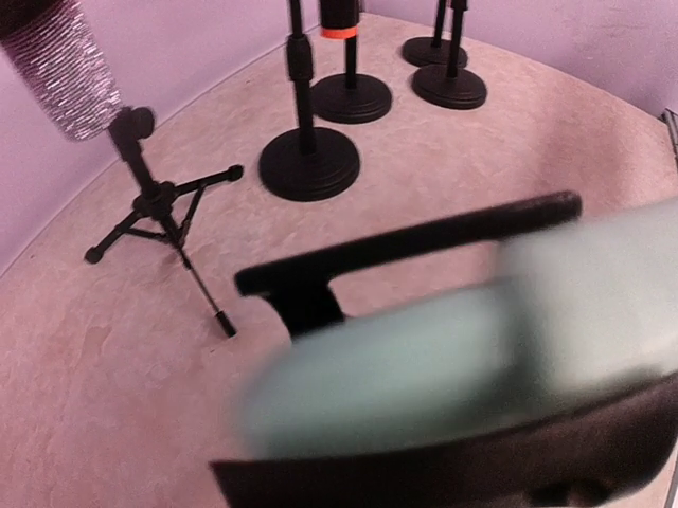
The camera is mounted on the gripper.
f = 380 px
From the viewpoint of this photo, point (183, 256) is 0.28 m away.
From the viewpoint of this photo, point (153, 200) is 0.27 m away.
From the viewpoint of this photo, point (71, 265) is 0.33 m away.
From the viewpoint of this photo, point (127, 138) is 0.22 m away.
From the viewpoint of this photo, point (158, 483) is 0.22 m away.
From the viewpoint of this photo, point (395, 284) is 0.31 m away.
